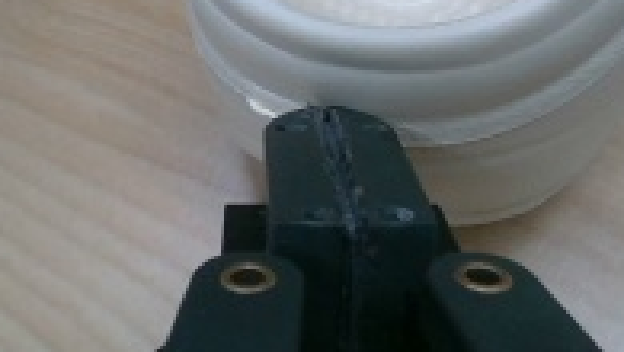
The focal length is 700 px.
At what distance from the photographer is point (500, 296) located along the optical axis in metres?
0.070

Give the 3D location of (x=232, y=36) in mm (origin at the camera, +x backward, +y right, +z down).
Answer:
(-93, -11, -19)

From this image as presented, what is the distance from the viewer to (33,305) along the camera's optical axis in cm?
15.2

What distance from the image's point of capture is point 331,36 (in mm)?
87

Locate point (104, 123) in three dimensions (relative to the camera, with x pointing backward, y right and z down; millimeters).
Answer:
(-172, -53, -13)

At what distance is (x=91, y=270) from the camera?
0.154 metres

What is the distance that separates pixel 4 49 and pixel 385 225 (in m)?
0.153

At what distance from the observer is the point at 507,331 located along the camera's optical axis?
0.065 meters

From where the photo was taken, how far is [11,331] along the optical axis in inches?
5.91

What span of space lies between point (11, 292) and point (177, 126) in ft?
0.177

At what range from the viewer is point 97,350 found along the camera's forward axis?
0.146 meters

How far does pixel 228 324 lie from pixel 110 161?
4.39 inches

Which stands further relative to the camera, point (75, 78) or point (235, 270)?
point (75, 78)

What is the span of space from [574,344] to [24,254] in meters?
0.130

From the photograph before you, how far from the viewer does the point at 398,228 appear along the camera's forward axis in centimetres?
7.4

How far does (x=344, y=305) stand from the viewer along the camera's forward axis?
0.077m

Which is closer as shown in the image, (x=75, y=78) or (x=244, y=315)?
(x=244, y=315)

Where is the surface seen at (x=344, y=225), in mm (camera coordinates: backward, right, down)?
(-75, 3, 5)

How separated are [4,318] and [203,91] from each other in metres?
0.070
